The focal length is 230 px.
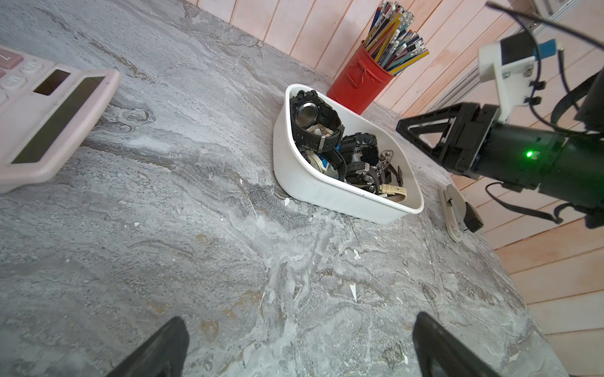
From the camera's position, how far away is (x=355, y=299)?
0.877 ft

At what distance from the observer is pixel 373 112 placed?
2.004ft

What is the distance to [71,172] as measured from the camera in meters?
0.184

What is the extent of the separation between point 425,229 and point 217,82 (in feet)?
1.433

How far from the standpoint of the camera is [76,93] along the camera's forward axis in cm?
18.6

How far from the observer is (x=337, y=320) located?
0.241 m

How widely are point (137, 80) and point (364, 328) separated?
0.370m

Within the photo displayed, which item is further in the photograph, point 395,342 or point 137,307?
point 395,342

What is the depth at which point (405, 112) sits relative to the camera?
31.20 inches

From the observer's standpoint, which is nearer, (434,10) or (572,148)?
(572,148)

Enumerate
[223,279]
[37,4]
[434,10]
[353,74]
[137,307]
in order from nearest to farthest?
[137,307] → [223,279] → [37,4] → [353,74] → [434,10]

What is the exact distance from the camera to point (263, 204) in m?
0.268

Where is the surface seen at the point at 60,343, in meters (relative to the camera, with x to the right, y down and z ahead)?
(-0.147, 0.088, 0.135)

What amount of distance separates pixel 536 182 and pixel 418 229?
0.222m

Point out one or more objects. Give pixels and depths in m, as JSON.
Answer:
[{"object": "red cup", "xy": [361, 81], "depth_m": 0.445}]

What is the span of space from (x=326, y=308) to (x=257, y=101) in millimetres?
295

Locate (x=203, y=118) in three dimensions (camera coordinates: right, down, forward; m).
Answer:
(-0.123, -0.081, 0.288)

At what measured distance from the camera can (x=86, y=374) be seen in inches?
5.25
